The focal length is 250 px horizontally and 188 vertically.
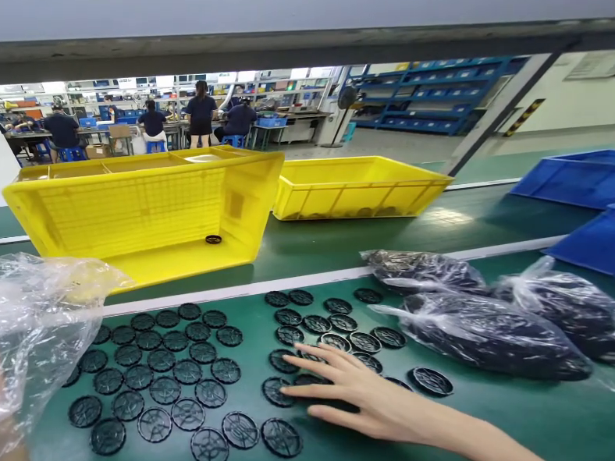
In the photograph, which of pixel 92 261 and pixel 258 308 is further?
pixel 258 308

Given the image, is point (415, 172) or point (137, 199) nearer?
point (137, 199)

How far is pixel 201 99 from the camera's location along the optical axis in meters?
3.434

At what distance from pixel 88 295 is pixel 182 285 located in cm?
37.1

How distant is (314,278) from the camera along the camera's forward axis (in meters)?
0.673

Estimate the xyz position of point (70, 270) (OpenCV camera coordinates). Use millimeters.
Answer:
(-280, 65, 225)

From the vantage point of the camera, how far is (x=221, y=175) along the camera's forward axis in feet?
1.996

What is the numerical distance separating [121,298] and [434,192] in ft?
3.393

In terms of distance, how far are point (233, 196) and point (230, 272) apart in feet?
0.822

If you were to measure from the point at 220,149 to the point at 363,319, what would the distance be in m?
0.534

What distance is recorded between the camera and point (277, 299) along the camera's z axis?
55.3 cm

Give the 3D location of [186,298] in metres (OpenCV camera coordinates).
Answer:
(-0.215, 0.185, 0.465)

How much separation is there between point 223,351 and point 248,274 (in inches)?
11.07

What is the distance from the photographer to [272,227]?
893 mm

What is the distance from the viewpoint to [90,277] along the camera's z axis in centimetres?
25.1

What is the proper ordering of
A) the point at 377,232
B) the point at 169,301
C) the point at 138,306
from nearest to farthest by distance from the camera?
the point at 138,306
the point at 169,301
the point at 377,232

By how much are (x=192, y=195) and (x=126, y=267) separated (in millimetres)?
298

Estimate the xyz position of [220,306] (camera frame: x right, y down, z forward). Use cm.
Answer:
(-14.6, 20.2, 48.4)

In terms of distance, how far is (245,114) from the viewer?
4122 mm

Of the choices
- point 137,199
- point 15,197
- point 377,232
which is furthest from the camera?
point 377,232

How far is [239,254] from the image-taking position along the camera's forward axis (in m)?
0.658

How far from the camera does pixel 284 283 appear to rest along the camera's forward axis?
2.011 feet

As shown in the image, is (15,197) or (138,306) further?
(138,306)
